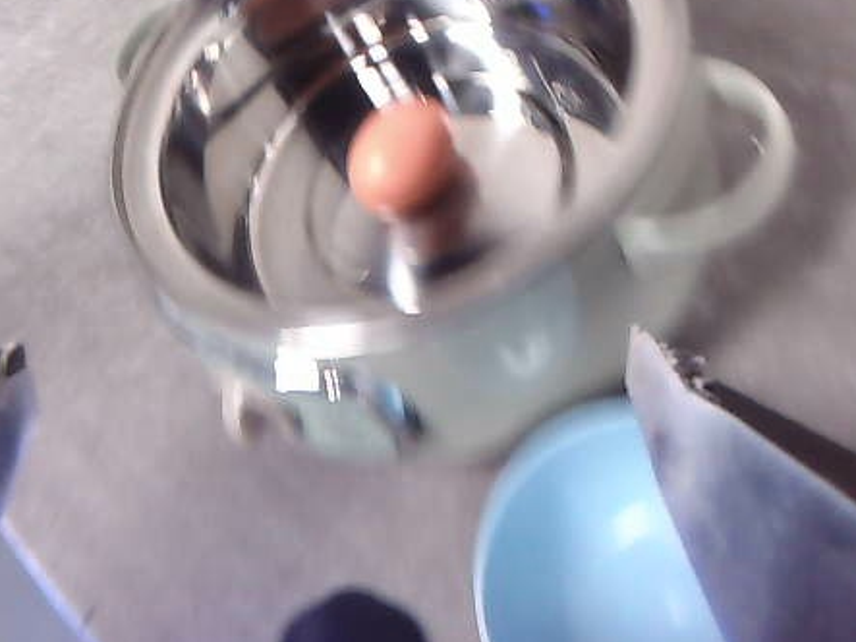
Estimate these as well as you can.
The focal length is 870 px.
How much approach distance remains between the fingertips and the steamer at [422, 153]?
a. 0.126 meters b. 0.247 meters c. 0.485 meters d. 0.064 meters
b.
Exercise: find the lateral displacement from the fingertips to the steamer at [422, 153].
a. left by 0.037 meters b. right by 0.037 meters
b.
